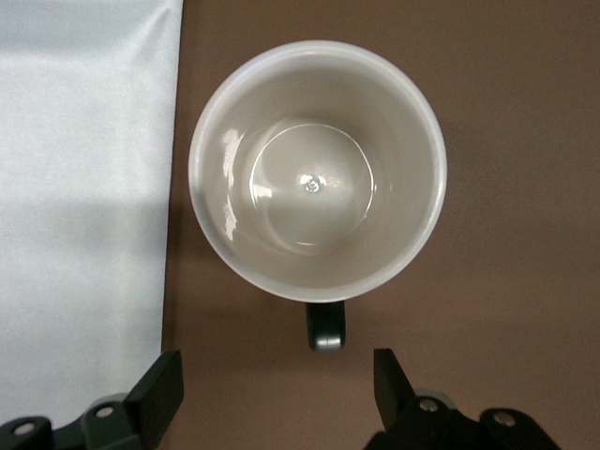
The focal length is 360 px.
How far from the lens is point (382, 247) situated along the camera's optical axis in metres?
0.17

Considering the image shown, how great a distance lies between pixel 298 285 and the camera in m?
0.15

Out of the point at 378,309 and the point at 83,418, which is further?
the point at 378,309

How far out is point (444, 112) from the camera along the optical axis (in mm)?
208

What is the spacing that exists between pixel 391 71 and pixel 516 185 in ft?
0.39

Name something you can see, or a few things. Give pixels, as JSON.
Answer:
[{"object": "mug", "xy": [316, 169]}]

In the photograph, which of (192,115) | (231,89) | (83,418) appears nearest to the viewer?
(83,418)

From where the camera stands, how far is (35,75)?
0.20 metres

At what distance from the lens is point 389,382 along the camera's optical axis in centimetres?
12.4

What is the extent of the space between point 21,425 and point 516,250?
23.6 centimetres

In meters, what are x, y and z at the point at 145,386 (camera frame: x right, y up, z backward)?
(-0.053, -0.054, -0.122)

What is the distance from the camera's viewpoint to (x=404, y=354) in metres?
0.21

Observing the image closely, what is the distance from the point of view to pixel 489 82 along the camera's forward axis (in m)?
0.21

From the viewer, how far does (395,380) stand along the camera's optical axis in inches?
4.88

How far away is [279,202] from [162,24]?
0.12 m

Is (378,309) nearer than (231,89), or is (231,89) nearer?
(231,89)

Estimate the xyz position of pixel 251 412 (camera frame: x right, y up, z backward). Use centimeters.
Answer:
(-3.1, -11.2, -21.7)

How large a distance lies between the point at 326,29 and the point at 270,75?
3.17 inches
